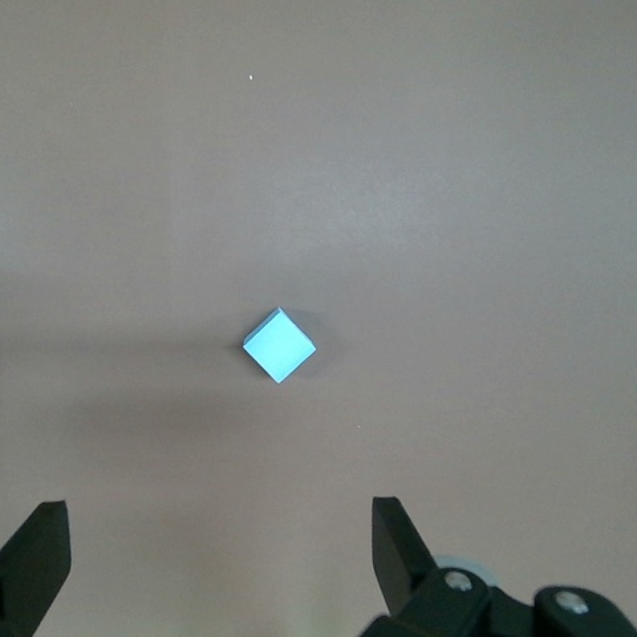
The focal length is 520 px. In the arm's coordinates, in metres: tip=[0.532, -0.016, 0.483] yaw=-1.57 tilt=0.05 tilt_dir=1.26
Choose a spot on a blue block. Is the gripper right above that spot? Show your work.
Blue block: at (276, 344)
Where the gripper would land: (259, 334)
Offset right in the image ≈ 0.019 m
Offset up in the image ≈ -0.011 m
Image right, in the arm's axes = (cos(yaw), sin(yaw)) = (cos(-1.57), sin(-1.57)) = (0.001, -1.000)
Image up, in the arm's axes = (-sin(yaw), cos(yaw)) = (1.000, 0.001)
Move = offset right × image right + offset up × image up = 0.019 × (0.001, -1.000) + (-0.011) × (1.000, 0.001) = (-0.011, -0.019) m
New position = tip + move = (0.532, -0.016) + (-0.011, -0.019) = (0.521, -0.035) m
Distance to move = √((-0.011)² + (-0.019)²) = 0.022 m
Lined up (within 0.02 m)? 0.022 ≥ 0.02, so no
